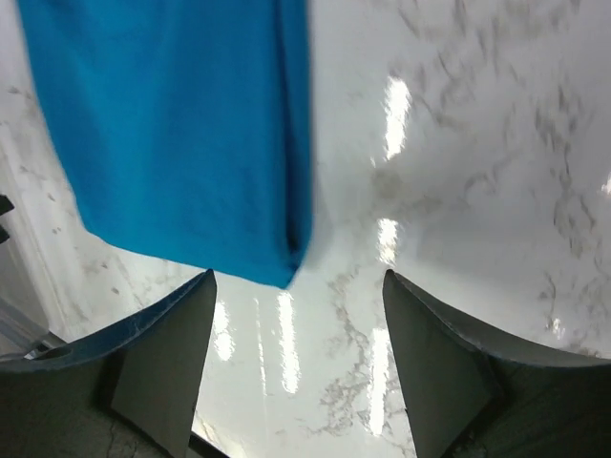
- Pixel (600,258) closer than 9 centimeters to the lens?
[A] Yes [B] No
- [B]
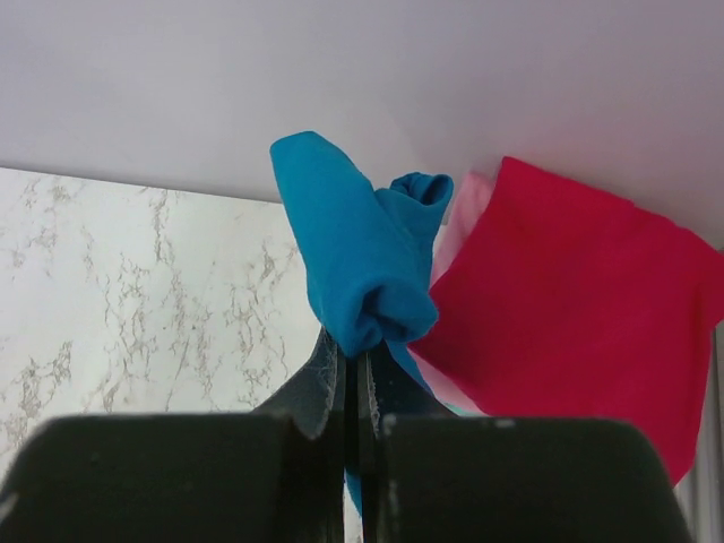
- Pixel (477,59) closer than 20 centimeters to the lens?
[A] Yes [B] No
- [B]
